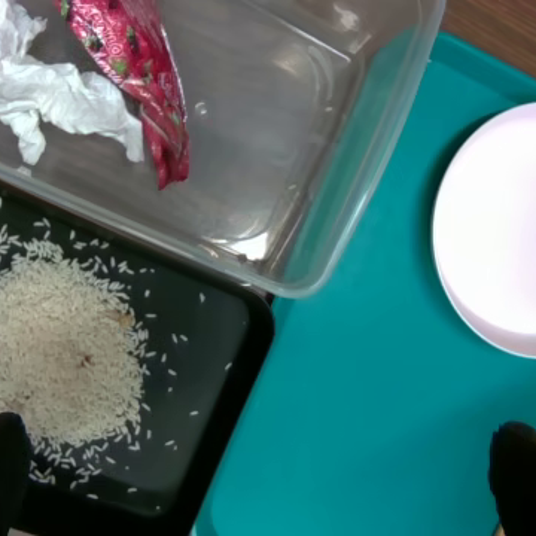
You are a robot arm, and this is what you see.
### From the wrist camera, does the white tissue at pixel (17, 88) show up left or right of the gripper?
left

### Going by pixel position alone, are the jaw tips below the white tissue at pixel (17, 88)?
yes

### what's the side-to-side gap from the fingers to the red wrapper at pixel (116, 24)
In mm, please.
left by 86 mm

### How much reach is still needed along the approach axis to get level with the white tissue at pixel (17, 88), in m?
0.217 m

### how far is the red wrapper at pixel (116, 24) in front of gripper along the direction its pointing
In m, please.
0.245 m

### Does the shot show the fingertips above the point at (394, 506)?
yes

